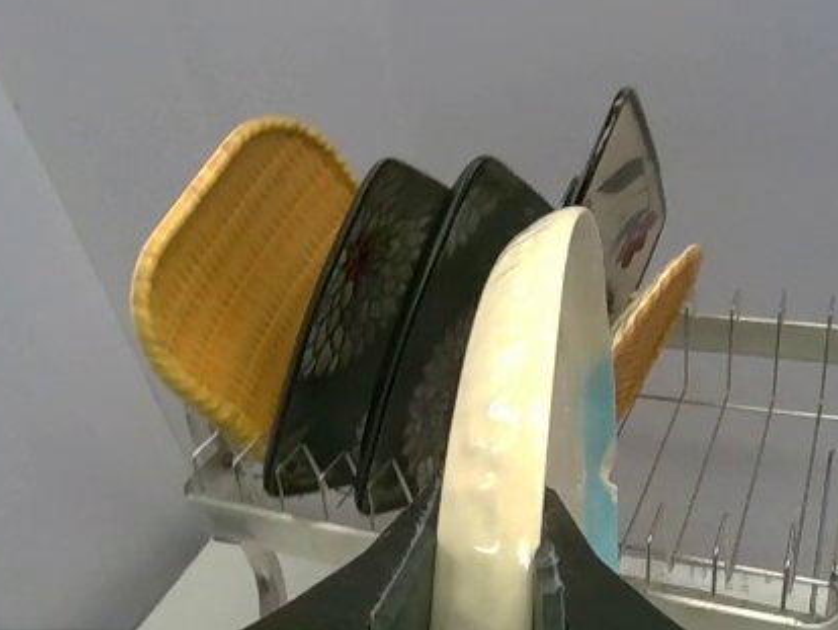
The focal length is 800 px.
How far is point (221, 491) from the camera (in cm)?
44.3
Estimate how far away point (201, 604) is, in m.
0.889
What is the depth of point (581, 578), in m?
0.097
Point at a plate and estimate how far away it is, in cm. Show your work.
Pixel: (492, 203)
Edge pixels: (369, 511), (513, 172)
Size in pixels = √((513 - 369)² + (511 - 172)²) = 368 px
Physical size ≈ 19.0 cm
Distance from the camera = focal length × physical size / size in pixels = 800 × 19.0 / 368 = 41.3 cm
